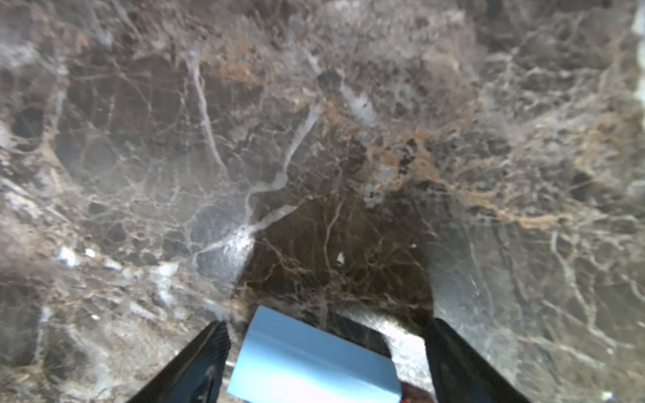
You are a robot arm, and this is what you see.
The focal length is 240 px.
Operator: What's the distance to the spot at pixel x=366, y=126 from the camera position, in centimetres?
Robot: 8.1
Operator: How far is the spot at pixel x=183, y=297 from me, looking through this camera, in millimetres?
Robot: 102
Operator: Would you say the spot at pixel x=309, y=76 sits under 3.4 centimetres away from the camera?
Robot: No.
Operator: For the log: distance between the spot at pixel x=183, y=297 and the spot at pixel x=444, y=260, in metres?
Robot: 0.107
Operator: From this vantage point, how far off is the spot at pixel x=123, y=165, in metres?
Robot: 0.091
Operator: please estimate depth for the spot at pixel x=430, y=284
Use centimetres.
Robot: 9.3
